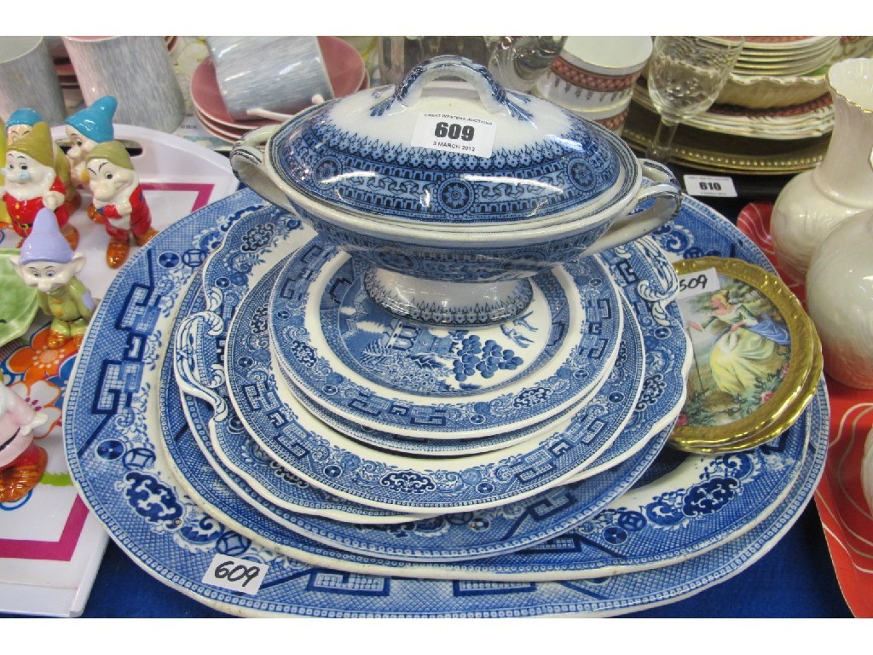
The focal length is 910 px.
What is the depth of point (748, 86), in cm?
73.9
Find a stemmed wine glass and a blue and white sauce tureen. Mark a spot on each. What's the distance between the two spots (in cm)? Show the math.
Stemmed wine glass: at (686, 81), depth ≈ 71.1 cm
Blue and white sauce tureen: at (458, 188), depth ≈ 46.2 cm
Difference in the image plane ≈ 22.2 cm
Depth difference = 71.1 - 46.2 = 24.9 cm
Straight-line distance = √(difference in the image plane² + depth difference²) = √(22.2² + 24.9²) = 33.4 cm
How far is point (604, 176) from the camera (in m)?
0.485
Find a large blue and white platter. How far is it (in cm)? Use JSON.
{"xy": [294, 584], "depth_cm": 46.3}
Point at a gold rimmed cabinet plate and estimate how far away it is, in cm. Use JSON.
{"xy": [742, 356], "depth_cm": 57.3}
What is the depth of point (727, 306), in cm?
60.5
